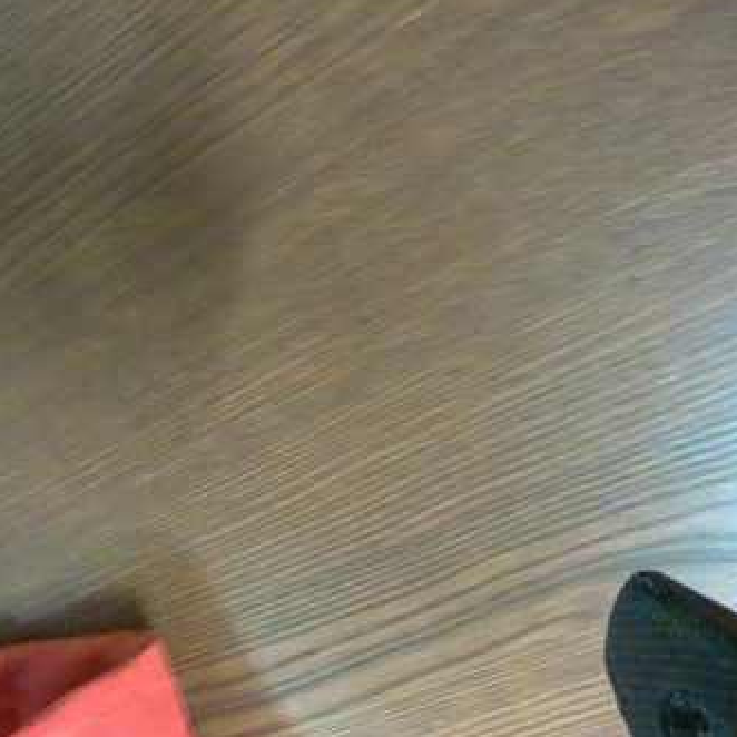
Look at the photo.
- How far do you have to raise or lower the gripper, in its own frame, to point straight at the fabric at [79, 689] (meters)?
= 0.138 down
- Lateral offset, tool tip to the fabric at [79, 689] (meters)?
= 0.066 left
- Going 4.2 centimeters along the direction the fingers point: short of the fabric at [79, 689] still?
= Yes
